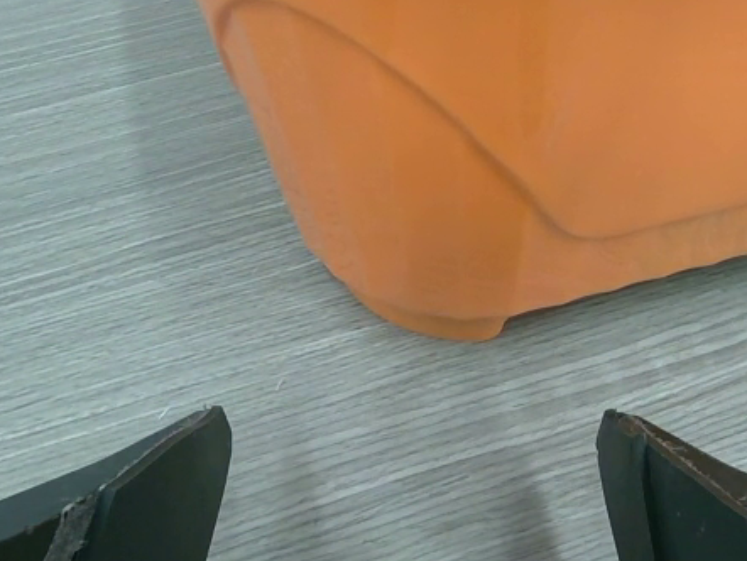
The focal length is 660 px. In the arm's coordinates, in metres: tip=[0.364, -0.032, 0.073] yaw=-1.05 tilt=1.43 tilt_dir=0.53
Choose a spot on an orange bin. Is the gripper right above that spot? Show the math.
Orange bin: pixel (507, 132)
Spot straight below the gripper: (425, 518)
Offset right in the picture ≈ 0.021 m
Offset up in the picture ≈ 0.043 m
Picture right, in the arm's axes = (cos(yaw), sin(yaw)) = (cos(-1.05), sin(-1.05)) = (0.498, -0.867)
Picture up, in the arm's axes = (-sin(yaw), cos(yaw)) = (0.867, 0.498)
Move = offset right × picture right + offset up × picture up = 0.021 × (0.498, -0.867) + 0.043 × (0.867, 0.498) = (0.048, 0.003) m
Goal = tip + move = (0.364, -0.032) + (0.048, 0.003) = (0.412, -0.029) m
Distance to move = √(0.048² + 0.003²) = 0.048 m
Lined up (within 0.02 m)? 0.048 ≥ 0.02, so no
